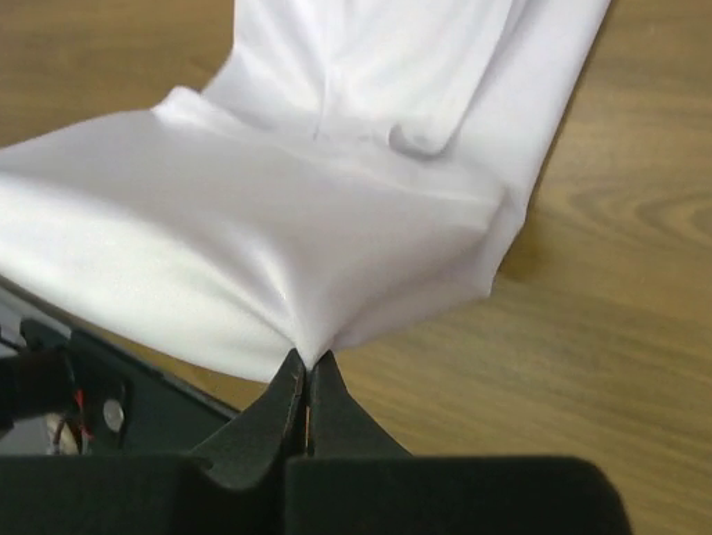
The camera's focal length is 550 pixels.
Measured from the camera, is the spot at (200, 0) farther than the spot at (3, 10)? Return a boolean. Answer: false
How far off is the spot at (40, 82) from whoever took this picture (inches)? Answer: 21 inches
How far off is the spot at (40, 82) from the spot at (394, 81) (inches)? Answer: 17 inches
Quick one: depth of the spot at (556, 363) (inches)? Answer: 11 inches
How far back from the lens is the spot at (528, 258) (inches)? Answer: 11 inches
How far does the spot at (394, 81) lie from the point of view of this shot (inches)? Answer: 12 inches
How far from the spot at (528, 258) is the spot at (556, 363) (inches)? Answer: 2 inches
